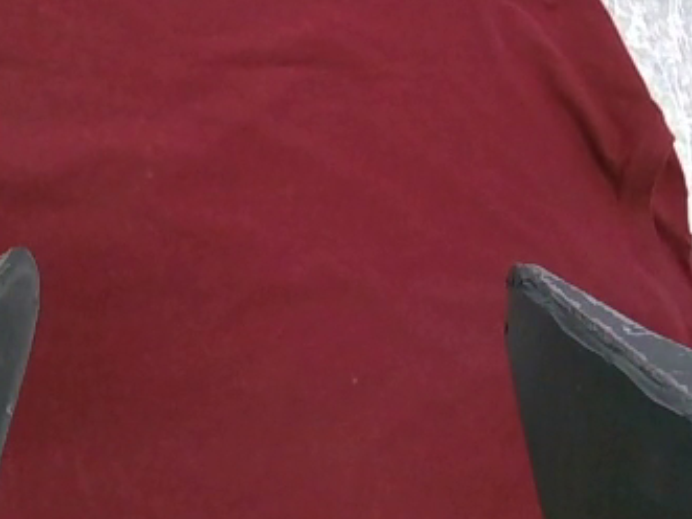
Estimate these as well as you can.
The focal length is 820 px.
Operator: Estimate depth: point 343,352.
(1) 17.9 inches
(2) 5.3 inches
(3) 32.8 inches
(4) 9.8 inches
Robot: (1) 17.9 inches
Operator: Out of point 124,36 and point 408,266, which one is the farther away?
(1) point 124,36
(2) point 408,266
Robot: (2) point 408,266
Operator: Along the viewing direction, how far away is point 352,346?
(1) 5.4 inches
(2) 18.1 inches
(3) 9.9 inches
Robot: (2) 18.1 inches
